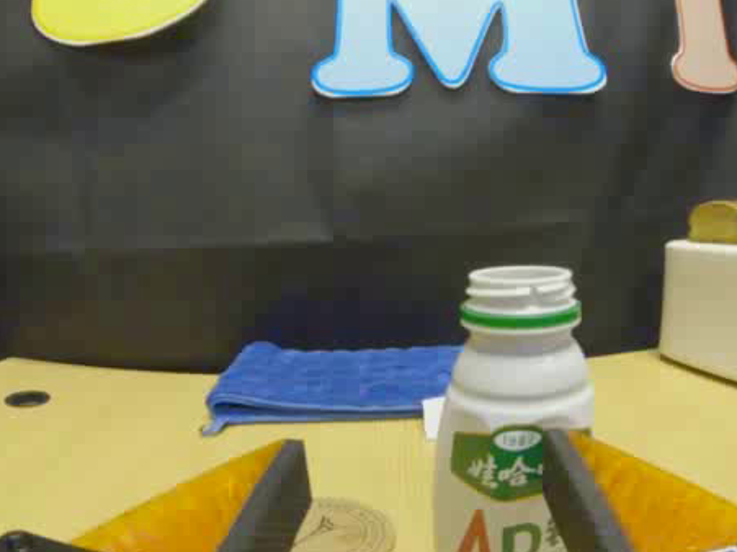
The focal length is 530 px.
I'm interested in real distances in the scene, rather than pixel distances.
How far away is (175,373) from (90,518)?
29.9 centimetres

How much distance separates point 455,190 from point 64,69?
0.49 metres

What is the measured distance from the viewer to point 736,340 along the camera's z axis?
40.6 centimetres

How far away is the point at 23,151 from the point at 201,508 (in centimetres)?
60.7

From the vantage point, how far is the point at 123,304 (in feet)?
1.83

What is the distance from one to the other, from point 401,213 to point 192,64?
298 millimetres

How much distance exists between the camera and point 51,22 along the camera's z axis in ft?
1.57

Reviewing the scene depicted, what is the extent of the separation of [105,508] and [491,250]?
45.2 centimetres

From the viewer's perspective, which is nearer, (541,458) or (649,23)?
(541,458)

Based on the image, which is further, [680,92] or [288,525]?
[680,92]

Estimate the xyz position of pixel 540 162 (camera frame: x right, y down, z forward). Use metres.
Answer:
(0.181, -0.134, 0.517)

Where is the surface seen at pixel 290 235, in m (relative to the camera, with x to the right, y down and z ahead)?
(-0.083, -0.046, 0.542)

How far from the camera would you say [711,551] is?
0.07 metres

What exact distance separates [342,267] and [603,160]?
31.2cm

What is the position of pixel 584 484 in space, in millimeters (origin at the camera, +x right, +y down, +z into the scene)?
(53, 62, 115)

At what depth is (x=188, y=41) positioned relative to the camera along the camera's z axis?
0.50 metres

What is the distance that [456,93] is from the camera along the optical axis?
0.51 meters

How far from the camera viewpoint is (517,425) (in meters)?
0.14

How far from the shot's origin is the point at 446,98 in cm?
51.3

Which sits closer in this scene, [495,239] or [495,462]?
[495,462]

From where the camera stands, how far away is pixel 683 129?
50.9 cm
